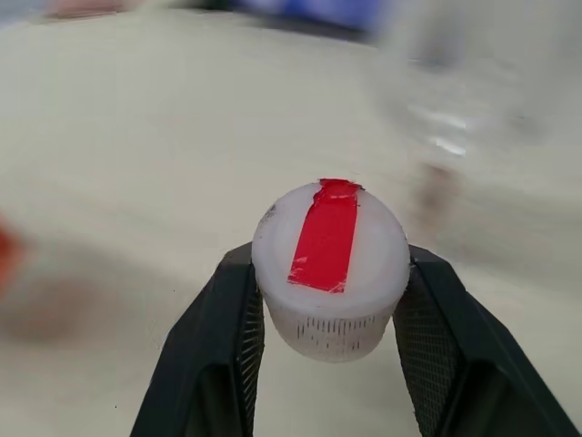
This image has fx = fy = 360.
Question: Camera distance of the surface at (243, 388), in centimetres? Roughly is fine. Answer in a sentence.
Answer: The surface at (243, 388) appears at a camera distance of 6 centimetres.

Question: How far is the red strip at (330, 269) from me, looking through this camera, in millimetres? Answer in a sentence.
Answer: The red strip at (330, 269) is at a depth of 70 millimetres.

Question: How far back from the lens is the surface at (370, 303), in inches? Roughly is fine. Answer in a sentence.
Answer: Relative to the camera, the surface at (370, 303) sits at a depth of 3 inches.

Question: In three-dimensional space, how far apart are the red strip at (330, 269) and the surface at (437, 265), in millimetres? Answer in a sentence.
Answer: The real-world distance between the red strip at (330, 269) and the surface at (437, 265) is approximately 25 millimetres.

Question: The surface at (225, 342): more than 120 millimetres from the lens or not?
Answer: no

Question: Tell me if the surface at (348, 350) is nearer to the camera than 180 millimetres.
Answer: yes

